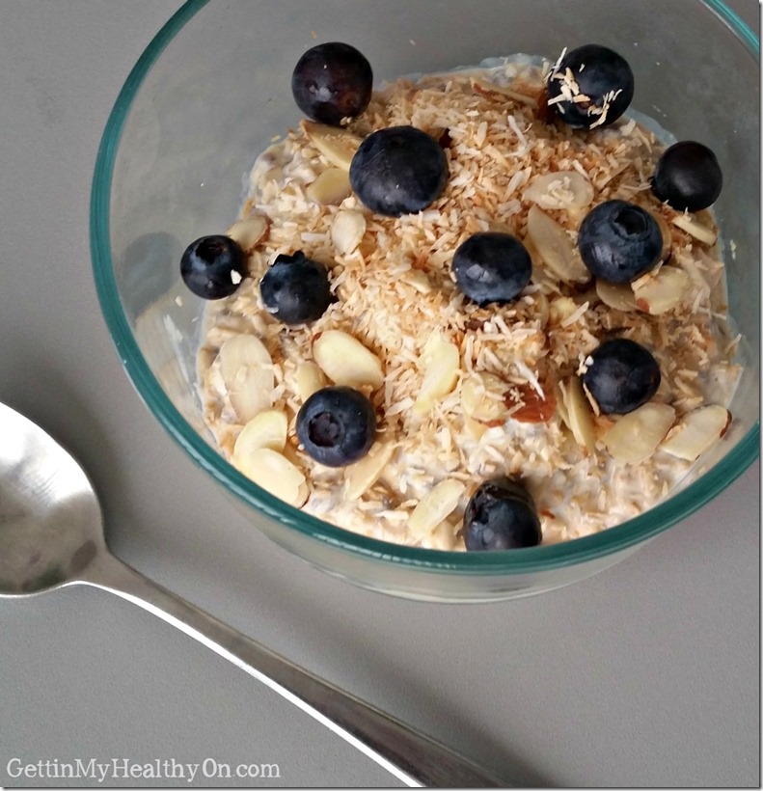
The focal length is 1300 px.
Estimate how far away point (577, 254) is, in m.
0.24
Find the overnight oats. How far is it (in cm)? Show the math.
Pixel: (467, 306)
Edge pixels: (204, 333), (722, 283)
Size in pixels = √((722 − 204)² + (333 − 283)²) = 520 px
True size ≈ 9.5 cm
Distance from the camera = focal length × true size / size in pixels = 1300 × 9.5 / 520 = 23.8 cm
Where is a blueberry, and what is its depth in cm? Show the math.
Pixel: (398, 171)
Edge pixels: (350, 181), (447, 159)
Size in pixels = √((447 − 350)² + (181 − 159)²) = 99 px
True size ≈ 1.8 cm
Distance from the camera = focal length × true size / size in pixels = 1300 × 1.8 / 99 = 23.6 cm
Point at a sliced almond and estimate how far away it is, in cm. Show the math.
Pixel: (247, 375)
Edge pixels: (240, 335), (254, 416)
Size in pixels = √((254 − 240)² + (416 − 335)²) = 82 px
True size ≈ 1.5 cm
Distance from the camera = focal length × true size / size in pixels = 1300 × 1.5 / 82 = 23.8 cm
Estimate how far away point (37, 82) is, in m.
0.30
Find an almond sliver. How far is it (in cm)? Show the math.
Pixel: (556, 248)
Edge pixels: (530, 209), (581, 282)
Size in pixels = √((581 − 530)² + (282 − 209)²) = 89 px
True size ≈ 1.6 cm
Distance from the camera = focal length × true size / size in pixels = 1300 × 1.6 / 89 = 23.4 cm
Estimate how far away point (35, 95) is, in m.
0.30
